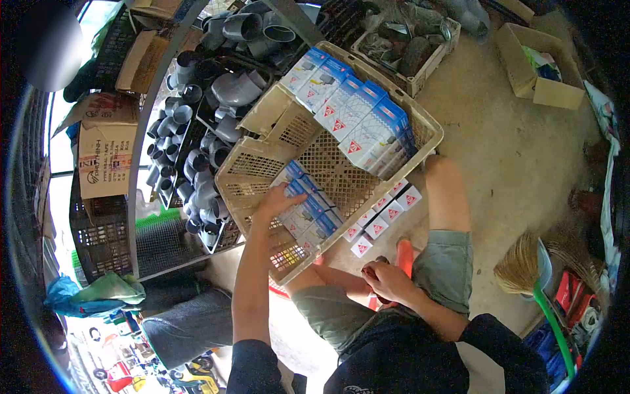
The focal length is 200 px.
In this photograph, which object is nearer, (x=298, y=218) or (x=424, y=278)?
(x=424, y=278)

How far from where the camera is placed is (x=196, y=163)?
844 mm

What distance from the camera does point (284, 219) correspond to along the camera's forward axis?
59.3 cm

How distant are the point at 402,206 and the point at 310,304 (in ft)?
1.554

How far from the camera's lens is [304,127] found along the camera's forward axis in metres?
0.620

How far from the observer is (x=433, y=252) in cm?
36.0

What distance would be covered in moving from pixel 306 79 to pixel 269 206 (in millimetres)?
326

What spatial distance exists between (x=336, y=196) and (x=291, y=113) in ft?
0.957

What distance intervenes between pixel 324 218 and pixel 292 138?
0.280 metres

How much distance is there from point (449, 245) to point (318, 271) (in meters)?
0.414

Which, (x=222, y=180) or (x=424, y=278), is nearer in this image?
(x=424, y=278)

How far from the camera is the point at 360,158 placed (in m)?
0.337

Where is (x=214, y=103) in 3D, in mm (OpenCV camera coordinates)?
(-510, -476, 803)

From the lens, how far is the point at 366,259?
92.2cm

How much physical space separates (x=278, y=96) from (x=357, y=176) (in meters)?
0.330

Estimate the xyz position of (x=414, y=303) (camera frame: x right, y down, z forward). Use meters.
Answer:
(0.199, 0.213, 0.345)

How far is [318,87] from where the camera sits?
370 mm

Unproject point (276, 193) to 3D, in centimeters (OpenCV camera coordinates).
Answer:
(-12.0, -2.1, 55.4)

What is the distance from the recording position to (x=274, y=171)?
700 millimetres

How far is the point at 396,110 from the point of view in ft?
0.987
